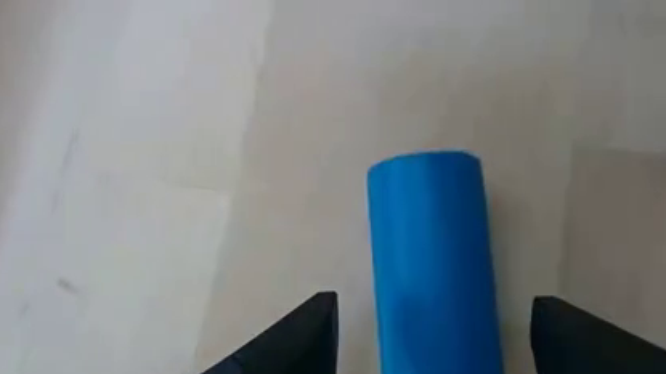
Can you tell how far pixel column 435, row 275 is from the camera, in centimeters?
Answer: 11.3 cm.
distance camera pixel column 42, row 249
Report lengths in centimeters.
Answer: 15.6 cm.
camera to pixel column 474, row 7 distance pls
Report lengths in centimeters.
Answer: 15.5 cm.
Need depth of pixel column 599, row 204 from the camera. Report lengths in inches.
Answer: 5.3 in.
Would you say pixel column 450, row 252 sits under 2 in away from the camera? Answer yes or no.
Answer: No.
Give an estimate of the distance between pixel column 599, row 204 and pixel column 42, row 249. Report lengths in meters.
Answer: 0.158 m.
